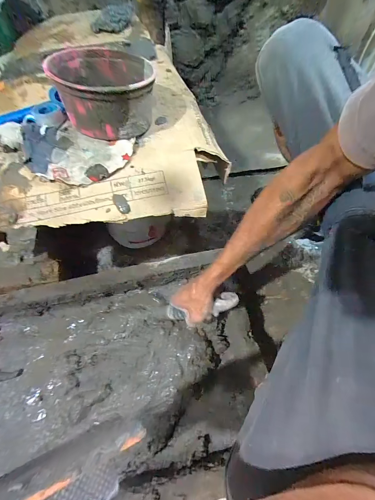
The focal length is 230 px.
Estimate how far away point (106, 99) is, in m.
0.349
